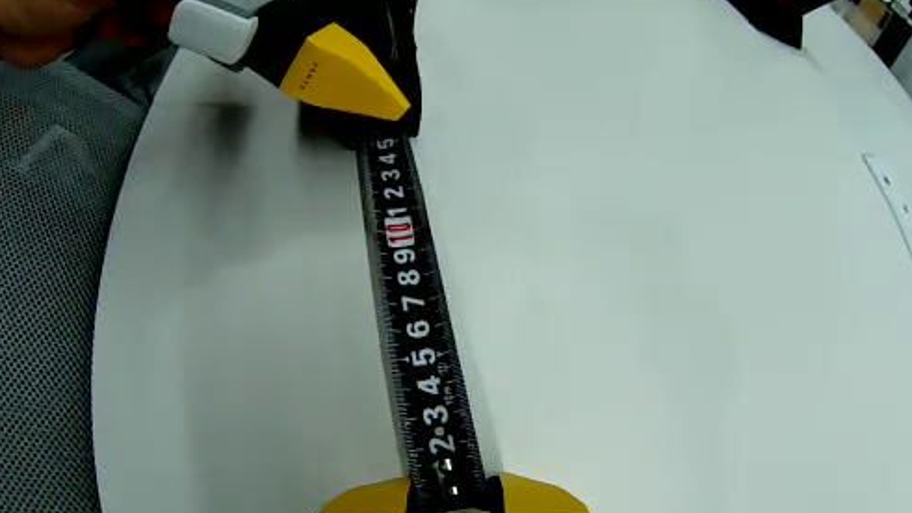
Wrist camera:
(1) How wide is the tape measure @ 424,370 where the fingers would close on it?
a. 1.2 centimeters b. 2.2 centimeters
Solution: b.
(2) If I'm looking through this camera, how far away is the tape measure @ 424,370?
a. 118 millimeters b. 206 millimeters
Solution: a.
